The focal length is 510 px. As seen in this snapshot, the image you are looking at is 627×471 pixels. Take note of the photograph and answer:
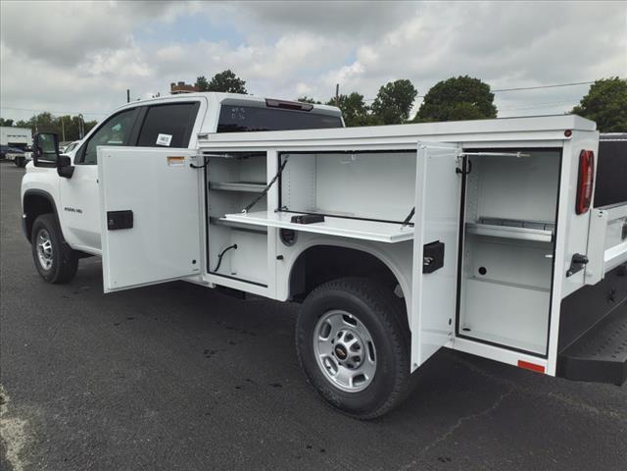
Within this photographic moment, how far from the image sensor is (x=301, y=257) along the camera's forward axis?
3656 mm

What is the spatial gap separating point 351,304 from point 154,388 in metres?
1.68

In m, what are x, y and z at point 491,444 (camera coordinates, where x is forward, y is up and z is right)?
(3.07, -1.25, 1.06)

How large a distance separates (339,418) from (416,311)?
1.12 m

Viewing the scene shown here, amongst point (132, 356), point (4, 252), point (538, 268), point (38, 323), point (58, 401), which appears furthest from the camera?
point (4, 252)

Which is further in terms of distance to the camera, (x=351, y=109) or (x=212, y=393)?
(x=351, y=109)

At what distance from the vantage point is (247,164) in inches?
179

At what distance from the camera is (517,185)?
2.87 metres

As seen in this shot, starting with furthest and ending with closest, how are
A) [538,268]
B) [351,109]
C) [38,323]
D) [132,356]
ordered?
1. [351,109]
2. [38,323]
3. [132,356]
4. [538,268]

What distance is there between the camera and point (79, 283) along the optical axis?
6648 millimetres

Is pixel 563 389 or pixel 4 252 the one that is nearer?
pixel 563 389

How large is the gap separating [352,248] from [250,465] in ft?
4.60

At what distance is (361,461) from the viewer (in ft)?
9.46

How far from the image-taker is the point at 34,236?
6438 millimetres

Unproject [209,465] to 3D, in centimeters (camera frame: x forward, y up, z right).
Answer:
(284, -127, -58)

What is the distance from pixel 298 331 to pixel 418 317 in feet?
3.58

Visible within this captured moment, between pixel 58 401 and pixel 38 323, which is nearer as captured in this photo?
pixel 58 401

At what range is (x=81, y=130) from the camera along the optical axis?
242 feet

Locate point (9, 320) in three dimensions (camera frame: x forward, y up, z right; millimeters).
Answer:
(5203, -858, -3081)

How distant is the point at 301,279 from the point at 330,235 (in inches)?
29.1

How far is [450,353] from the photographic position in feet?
14.0

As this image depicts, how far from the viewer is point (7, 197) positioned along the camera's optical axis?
1823cm

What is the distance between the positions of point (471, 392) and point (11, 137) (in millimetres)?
54383
